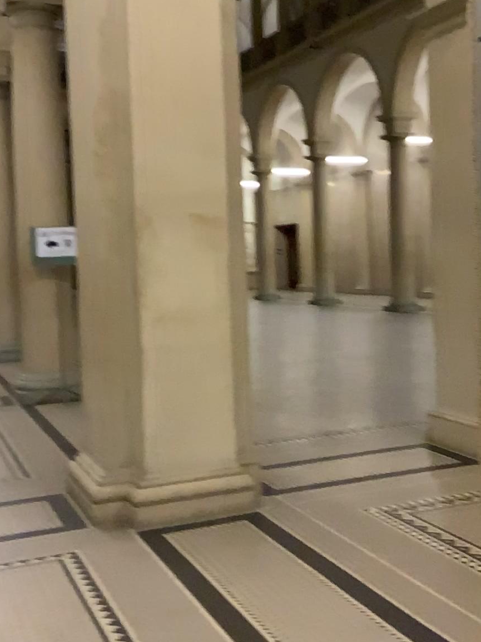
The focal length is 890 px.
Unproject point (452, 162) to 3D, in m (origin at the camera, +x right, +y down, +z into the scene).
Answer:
(0.42, -0.31, 1.72)

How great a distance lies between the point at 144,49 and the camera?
4884 millimetres

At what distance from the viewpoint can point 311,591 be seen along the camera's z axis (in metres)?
3.88

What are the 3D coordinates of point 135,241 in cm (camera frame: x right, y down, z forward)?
(-57, -44, 489)

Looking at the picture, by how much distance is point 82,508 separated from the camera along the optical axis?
16.4ft

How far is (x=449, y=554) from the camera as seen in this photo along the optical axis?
4261 millimetres

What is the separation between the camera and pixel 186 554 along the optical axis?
14.6 ft

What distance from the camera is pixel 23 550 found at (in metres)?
4.61

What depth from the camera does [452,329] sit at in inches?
69.3

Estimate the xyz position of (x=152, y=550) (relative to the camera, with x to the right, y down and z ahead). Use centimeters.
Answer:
(-43, 113, 452)

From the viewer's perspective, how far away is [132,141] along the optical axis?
4.86m

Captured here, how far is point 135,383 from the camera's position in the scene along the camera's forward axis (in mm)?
4939
